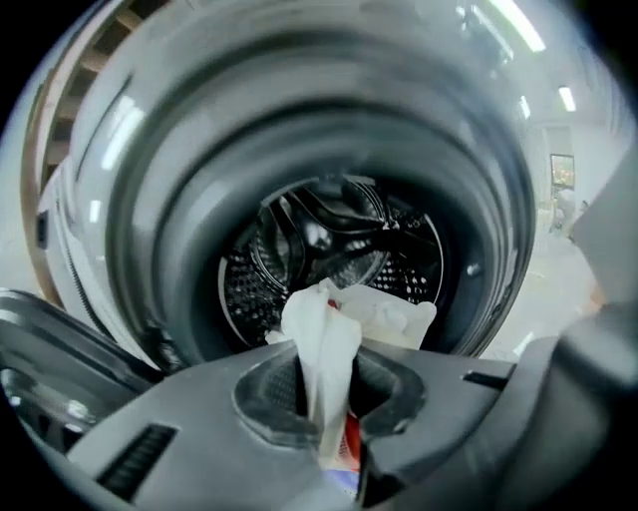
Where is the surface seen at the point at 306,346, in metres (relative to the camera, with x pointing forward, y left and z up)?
(0.081, 0.009, -0.054)

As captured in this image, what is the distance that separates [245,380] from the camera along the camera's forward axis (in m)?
0.049

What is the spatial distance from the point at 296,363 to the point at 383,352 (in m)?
0.052

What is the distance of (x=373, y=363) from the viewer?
0.217 feet

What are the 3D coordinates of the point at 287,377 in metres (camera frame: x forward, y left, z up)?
(0.074, 0.020, -0.072)

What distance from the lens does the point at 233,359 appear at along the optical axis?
0.062m

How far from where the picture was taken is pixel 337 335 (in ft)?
0.270

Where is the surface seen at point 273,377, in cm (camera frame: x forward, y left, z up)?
(6.4, 2.5, -6.3)

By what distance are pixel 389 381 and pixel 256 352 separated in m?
0.071

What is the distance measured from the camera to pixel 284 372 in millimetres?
72

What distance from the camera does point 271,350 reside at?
0.249 feet

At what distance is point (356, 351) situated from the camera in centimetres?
7.9

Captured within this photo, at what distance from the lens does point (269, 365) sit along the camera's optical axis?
64mm

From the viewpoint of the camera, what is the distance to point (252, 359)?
6.3 centimetres
